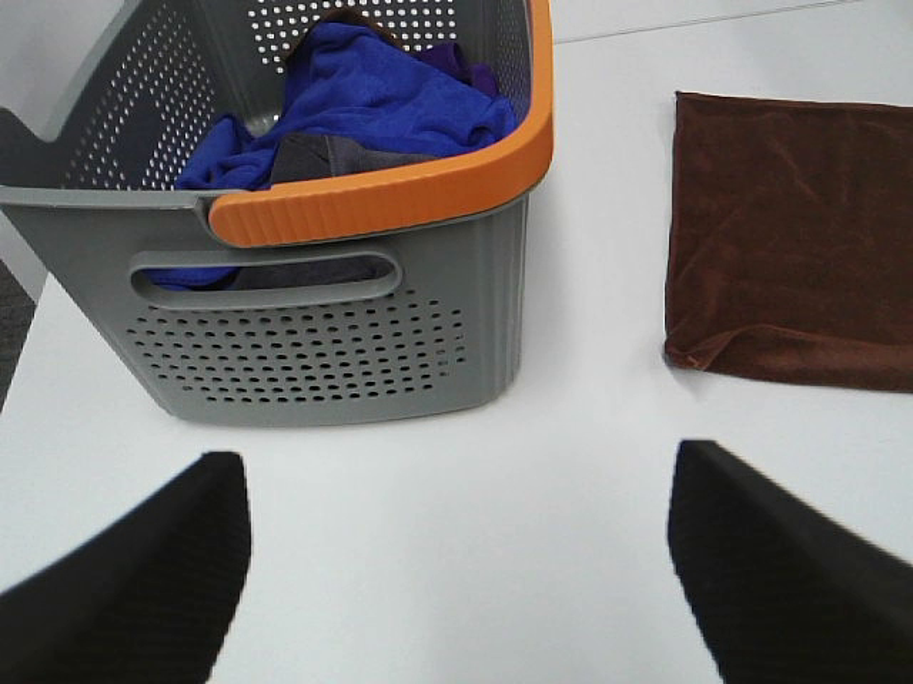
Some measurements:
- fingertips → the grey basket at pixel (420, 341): 24.4 cm
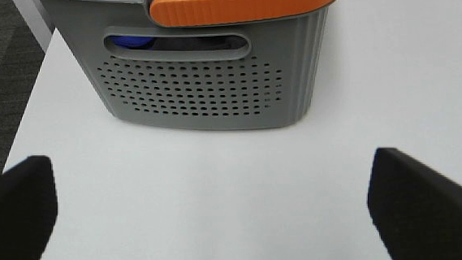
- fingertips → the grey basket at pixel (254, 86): 24.5 cm
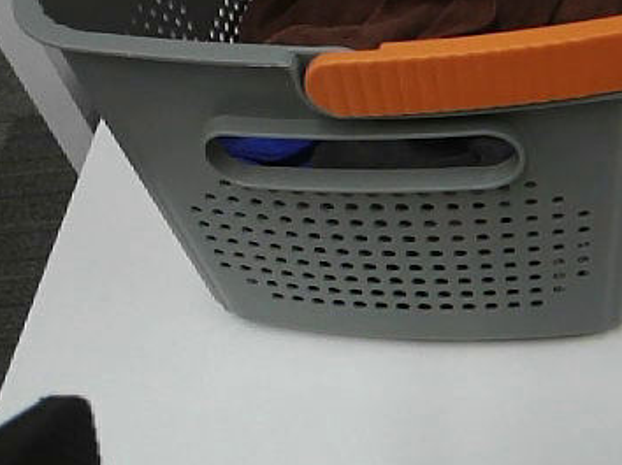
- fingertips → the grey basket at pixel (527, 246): 24.5 cm
